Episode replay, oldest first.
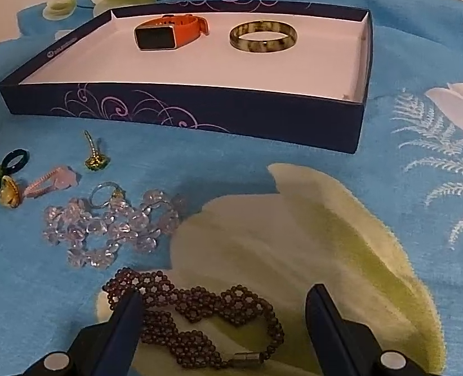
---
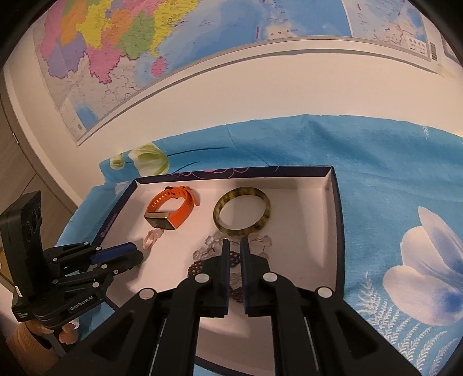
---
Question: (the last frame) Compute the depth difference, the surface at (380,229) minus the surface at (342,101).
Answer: -55 millimeters

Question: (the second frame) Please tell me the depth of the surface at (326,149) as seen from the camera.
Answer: 208 millimeters

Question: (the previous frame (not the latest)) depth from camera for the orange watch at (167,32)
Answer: 294 millimeters

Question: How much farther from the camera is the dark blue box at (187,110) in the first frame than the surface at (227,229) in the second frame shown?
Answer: 30 millimeters

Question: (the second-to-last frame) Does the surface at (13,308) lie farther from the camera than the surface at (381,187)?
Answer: no

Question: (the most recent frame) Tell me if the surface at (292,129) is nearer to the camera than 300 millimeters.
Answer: yes

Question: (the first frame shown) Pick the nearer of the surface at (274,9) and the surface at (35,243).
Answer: the surface at (35,243)

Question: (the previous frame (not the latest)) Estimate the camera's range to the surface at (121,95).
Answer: 209 millimeters

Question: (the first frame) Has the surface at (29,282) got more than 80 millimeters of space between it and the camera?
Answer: yes

